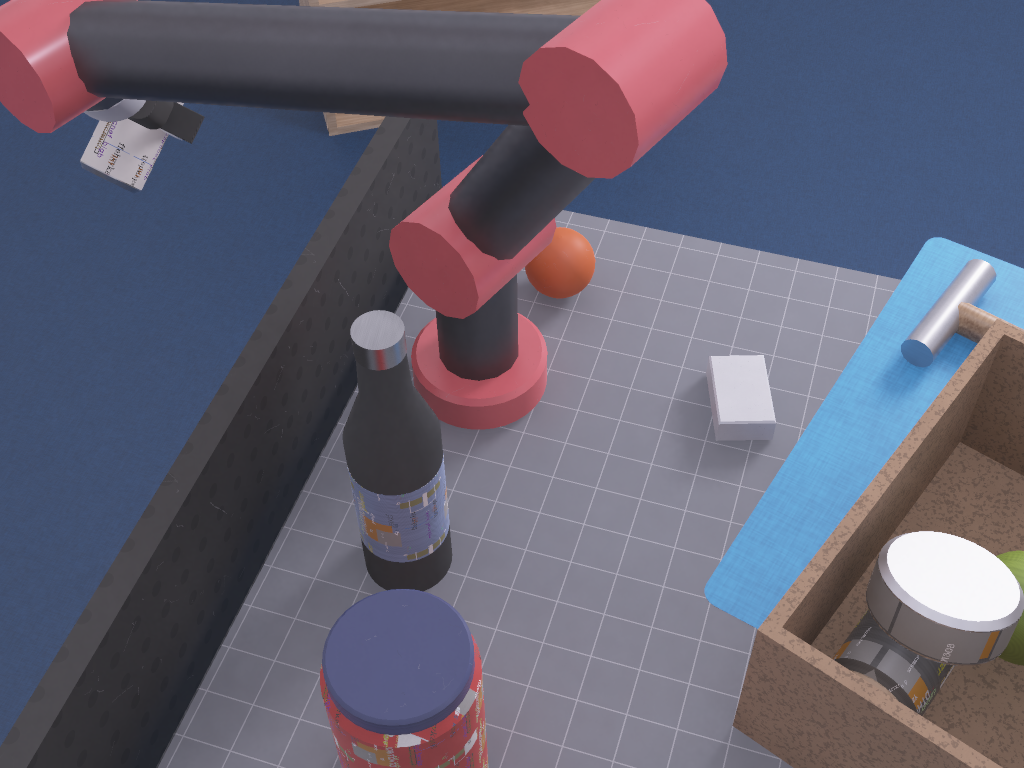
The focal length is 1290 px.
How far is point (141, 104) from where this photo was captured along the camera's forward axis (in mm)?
943

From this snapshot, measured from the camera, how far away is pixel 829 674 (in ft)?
2.29

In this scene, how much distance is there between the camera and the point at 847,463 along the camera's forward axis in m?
0.94

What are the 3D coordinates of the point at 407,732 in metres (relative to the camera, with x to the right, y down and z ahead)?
(-0.053, 0.178, 0.659)

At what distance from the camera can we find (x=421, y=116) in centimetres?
73.5

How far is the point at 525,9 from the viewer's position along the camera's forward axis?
253.9 centimetres

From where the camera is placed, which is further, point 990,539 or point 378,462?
point 990,539

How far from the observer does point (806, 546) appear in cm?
89.3

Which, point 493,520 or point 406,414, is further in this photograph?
point 493,520

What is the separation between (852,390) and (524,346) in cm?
25.2

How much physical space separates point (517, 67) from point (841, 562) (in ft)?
1.14

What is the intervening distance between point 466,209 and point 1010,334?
14.54 inches

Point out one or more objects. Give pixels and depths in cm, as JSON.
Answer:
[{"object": "hammer", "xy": [953, 315], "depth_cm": 99.8}, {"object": "ball", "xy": [562, 265], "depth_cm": 100.8}]

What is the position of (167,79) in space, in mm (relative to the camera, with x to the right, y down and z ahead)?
(-206, -182, 772)

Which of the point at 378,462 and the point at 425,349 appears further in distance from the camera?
the point at 425,349

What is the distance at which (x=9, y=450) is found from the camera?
2.05 meters

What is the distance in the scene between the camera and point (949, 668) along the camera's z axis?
30.89 inches

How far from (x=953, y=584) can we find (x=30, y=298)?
189.1cm
